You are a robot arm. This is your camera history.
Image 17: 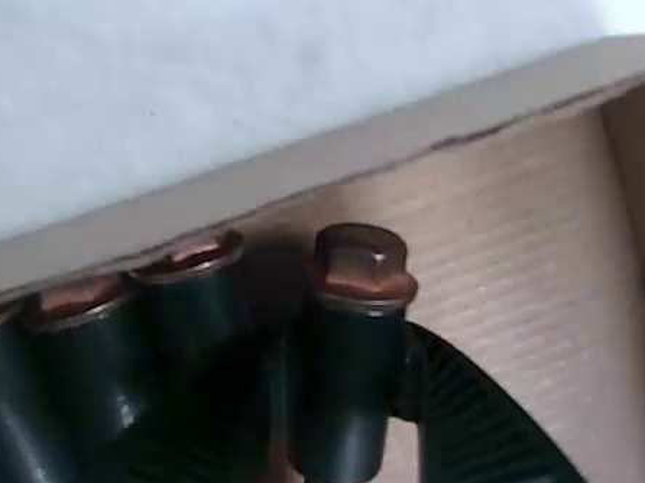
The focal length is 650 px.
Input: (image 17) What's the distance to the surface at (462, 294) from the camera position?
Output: 0.144 m.
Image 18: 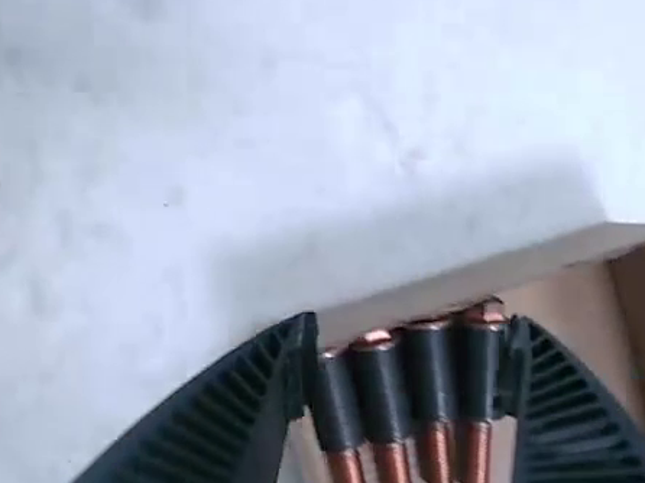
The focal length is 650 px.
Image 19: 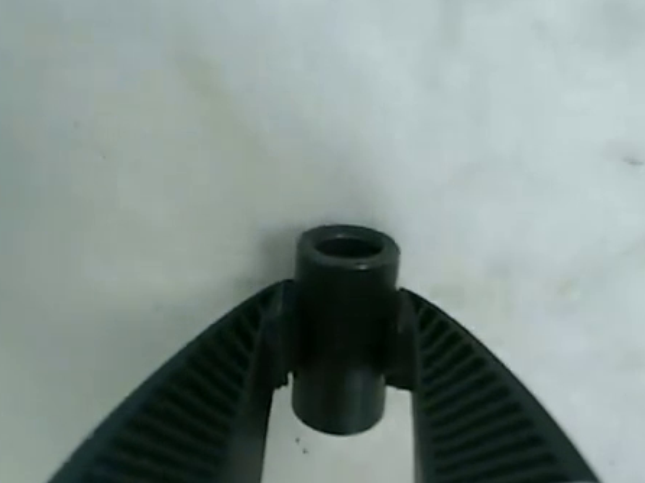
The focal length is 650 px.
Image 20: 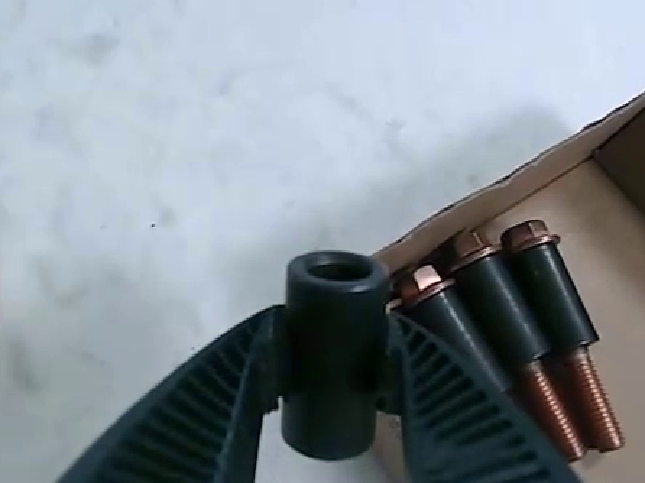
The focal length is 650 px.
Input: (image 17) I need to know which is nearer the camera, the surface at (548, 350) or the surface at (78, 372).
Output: The surface at (78, 372), I think.
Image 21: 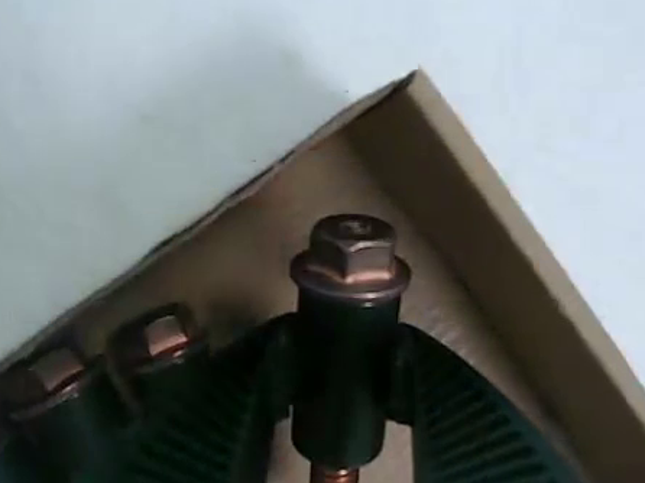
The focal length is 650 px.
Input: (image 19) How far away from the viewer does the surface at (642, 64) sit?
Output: 0.117 m from the camera.
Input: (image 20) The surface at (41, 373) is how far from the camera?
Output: It's about 0.184 m away.
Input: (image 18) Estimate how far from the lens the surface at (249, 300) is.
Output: Roughly 0.236 m from the viewpoint.
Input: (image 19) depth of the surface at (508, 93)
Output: Close to 0.123 m.
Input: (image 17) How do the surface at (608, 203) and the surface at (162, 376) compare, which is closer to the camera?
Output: The surface at (162, 376) sits closer.
